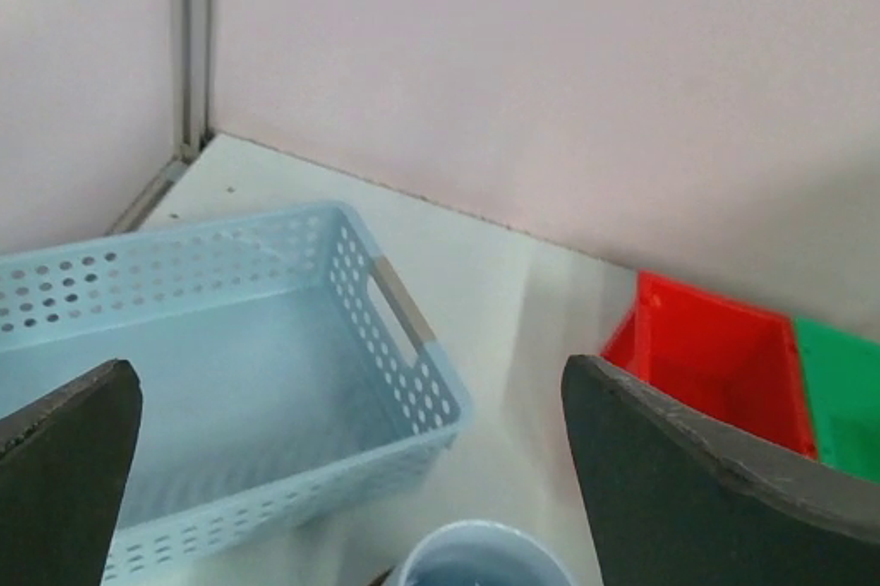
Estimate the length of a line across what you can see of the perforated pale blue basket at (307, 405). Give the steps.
Real size ≈ 21.9 cm
Opposite edges: (159, 229), (219, 549)
Size in pixels = √((219 - 159)² + (549 - 229)²) = 326 px
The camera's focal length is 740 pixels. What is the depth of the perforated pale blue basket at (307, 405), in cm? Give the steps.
Distance from the camera = focal length × real size / size in pixels = 740 × 21.9 / 326 = 49.7 cm
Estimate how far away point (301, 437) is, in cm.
51.1
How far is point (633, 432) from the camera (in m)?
0.112
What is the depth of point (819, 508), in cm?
7.3
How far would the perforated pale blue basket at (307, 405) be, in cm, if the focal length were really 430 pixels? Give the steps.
Distance from the camera = focal length × real size / size in pixels = 430 × 21.9 / 326 = 28.9 cm
